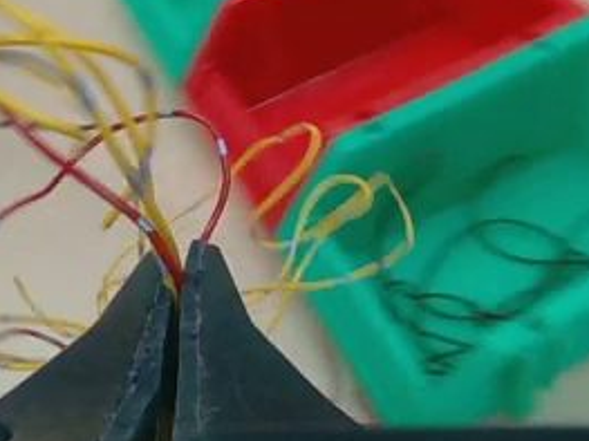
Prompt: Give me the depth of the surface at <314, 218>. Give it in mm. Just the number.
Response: 400

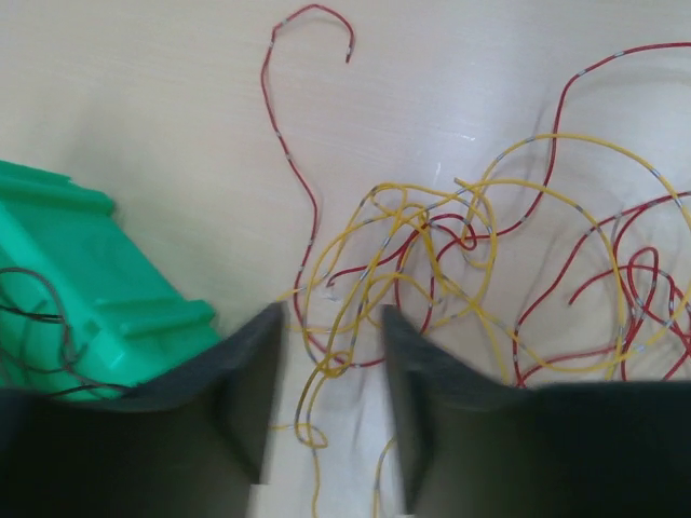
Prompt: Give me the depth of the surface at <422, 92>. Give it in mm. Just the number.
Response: 195

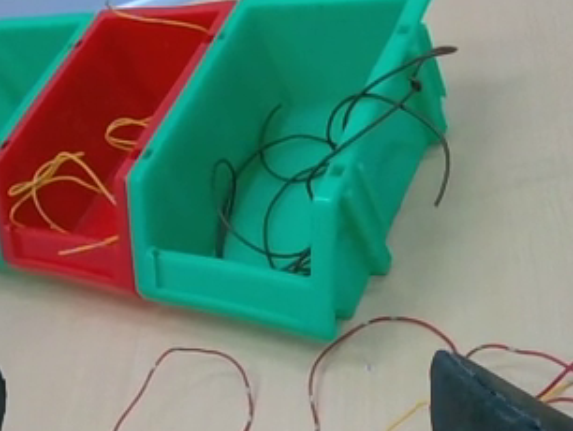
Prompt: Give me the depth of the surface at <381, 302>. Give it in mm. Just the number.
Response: 371

